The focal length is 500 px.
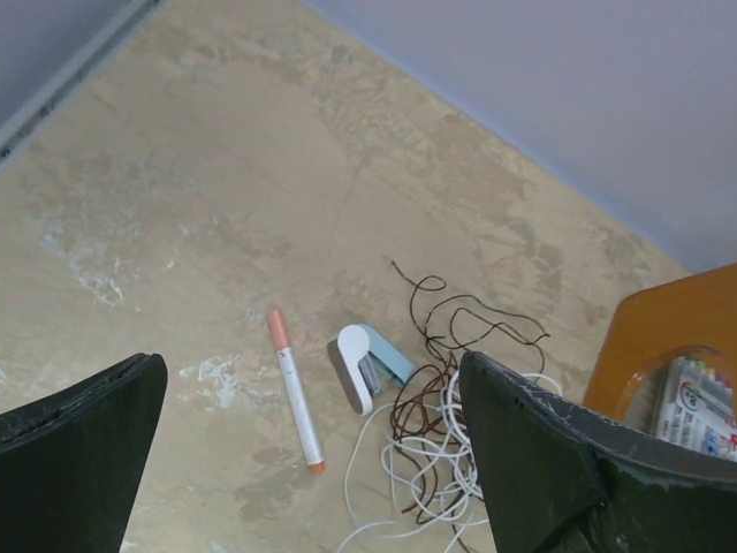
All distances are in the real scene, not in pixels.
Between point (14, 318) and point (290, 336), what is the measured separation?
19.2 cm

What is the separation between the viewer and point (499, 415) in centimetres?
11.6

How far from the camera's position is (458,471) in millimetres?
400

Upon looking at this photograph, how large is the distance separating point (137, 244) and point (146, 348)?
0.079 metres

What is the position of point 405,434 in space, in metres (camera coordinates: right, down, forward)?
(0.029, 0.125, 0.393)

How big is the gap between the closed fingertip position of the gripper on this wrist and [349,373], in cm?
22.2

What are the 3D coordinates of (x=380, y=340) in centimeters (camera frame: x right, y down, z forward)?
(0.9, 4.9, 38.1)

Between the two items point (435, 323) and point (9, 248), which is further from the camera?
point (435, 323)

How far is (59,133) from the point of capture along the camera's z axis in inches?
14.29

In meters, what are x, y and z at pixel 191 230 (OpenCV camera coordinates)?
(-0.138, -0.035, 0.378)

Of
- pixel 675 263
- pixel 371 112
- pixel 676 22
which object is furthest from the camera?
pixel 675 263

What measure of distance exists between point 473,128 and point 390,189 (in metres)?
0.124

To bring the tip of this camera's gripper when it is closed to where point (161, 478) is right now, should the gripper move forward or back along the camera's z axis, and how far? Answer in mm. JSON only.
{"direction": "forward", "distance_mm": 176}

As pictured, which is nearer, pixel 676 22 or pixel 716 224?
pixel 676 22

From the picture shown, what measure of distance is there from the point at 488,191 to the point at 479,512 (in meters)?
0.287

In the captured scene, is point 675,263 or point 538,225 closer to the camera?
point 538,225

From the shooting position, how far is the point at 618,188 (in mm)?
518

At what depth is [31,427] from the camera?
82 millimetres

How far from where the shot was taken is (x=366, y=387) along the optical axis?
36.9cm

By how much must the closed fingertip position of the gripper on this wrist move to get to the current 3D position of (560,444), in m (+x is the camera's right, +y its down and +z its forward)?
(0.050, 0.002, -0.061)

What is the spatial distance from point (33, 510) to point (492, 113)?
505mm

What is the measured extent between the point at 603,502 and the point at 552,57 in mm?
438

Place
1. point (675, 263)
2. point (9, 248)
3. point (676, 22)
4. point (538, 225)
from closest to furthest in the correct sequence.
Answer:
point (9, 248), point (676, 22), point (538, 225), point (675, 263)

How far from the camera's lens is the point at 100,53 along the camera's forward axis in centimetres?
39.7

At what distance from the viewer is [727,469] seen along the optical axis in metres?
0.069

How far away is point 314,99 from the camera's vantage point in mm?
452

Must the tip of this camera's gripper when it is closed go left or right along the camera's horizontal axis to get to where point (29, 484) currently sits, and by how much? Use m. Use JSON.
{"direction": "left", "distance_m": 0.039}
